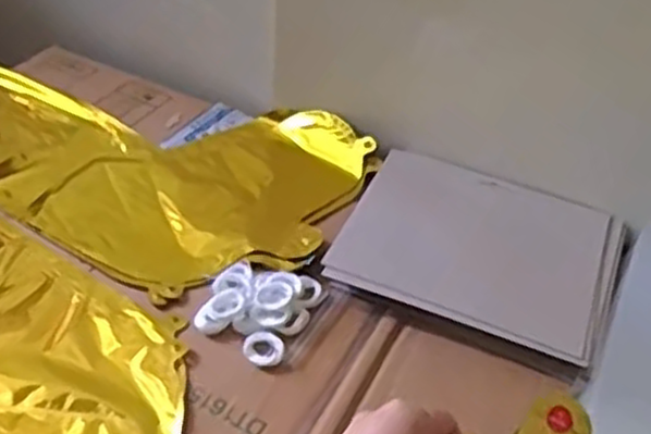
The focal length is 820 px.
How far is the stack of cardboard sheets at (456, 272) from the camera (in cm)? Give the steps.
Endpoints: (352, 211), (611, 303)
True span ≈ 21.6 cm
Span in pixels = √((611 − 352)² + (303 − 211)²) = 275 px
Distance from the camera = focal length × true span / span in pixels = 820 × 21.6 / 275 = 64.4 cm
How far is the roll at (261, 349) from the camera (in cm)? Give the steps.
Endpoints: (242, 349), (285, 349)
True span ≈ 2.9 cm
Span in pixels = 285 − 242 = 43 px
Distance from the camera = focal length × true span / span in pixels = 820 × 2.9 / 43 = 55.3 cm
